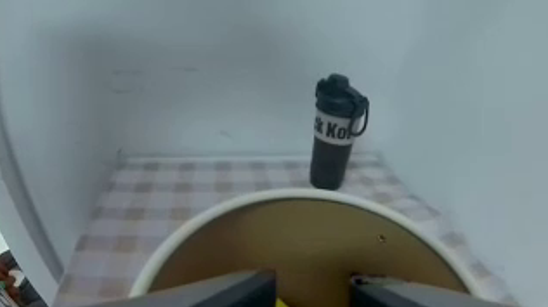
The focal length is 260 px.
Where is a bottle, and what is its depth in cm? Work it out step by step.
Position in the image: (339, 129)
Edges: (314, 131), (361, 135)
Apparent size = √((361 - 314)² + (135 - 131)²) = 47 px
Real size ≈ 8.4 cm
Depth = focal length × real size / apparent size = 260 × 8.4 / 47 = 46.5 cm
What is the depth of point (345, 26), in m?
0.540
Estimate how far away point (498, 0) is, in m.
0.353
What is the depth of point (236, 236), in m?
0.171
